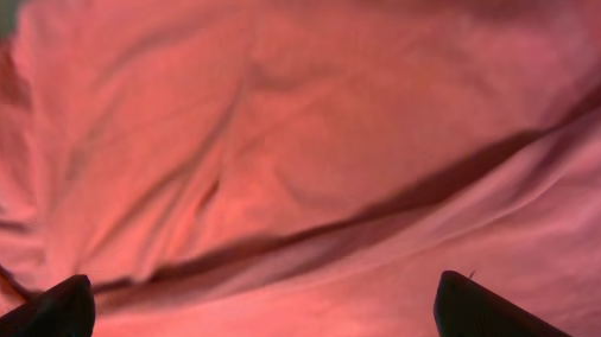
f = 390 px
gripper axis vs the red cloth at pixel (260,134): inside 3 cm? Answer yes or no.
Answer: yes
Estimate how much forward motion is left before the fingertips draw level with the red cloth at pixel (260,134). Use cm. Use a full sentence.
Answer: The forward offset of the red cloth at pixel (260,134) from the gripper's fingertips along the gripper's pointing direction is 15.7 cm.
